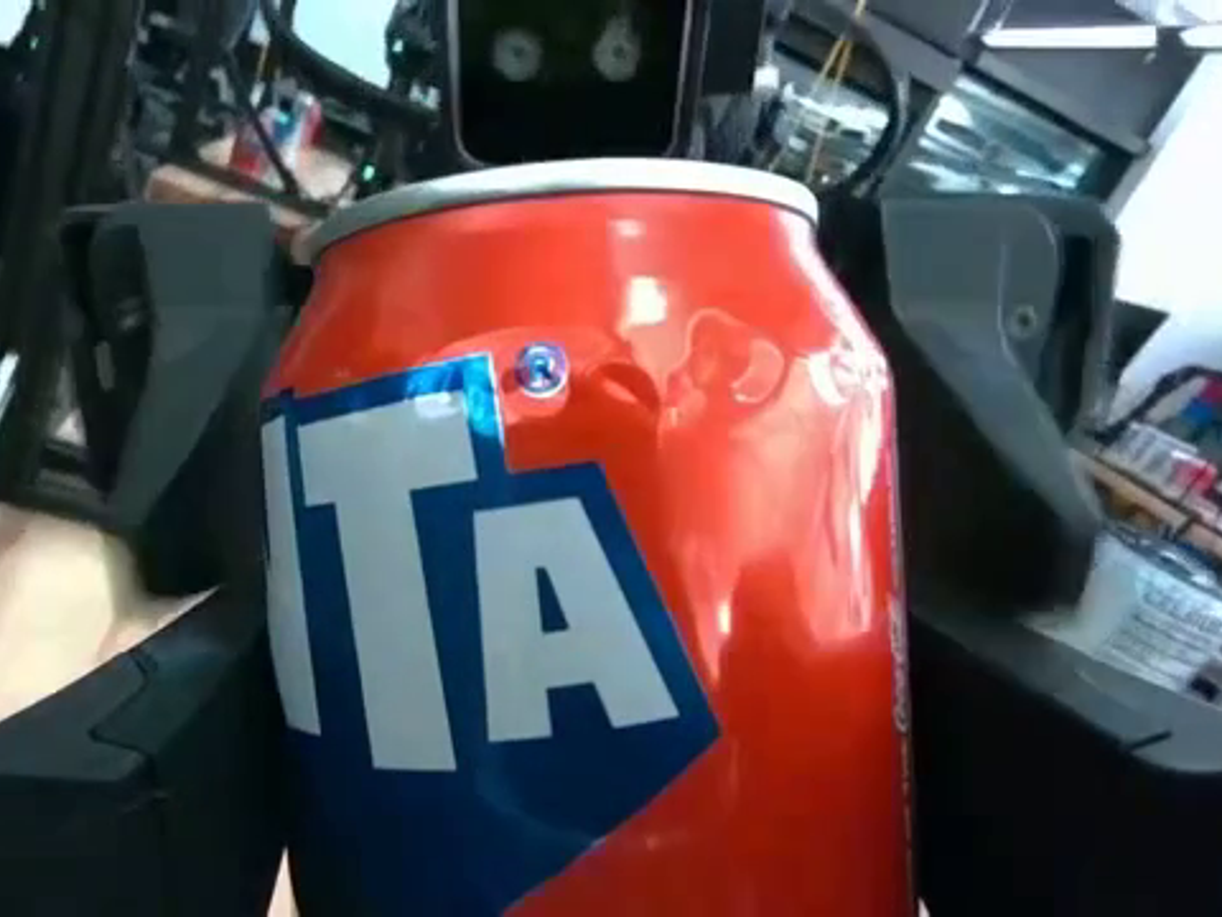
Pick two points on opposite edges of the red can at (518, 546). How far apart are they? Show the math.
Actual size ≈ 5.7 cm
Edge pixels: (270, 556), (894, 533)
Apparent size = √((894 - 270)² + (556 - 533)²) = 624 px
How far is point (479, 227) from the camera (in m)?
0.071
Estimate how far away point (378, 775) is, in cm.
6.9
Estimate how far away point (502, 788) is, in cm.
6.6
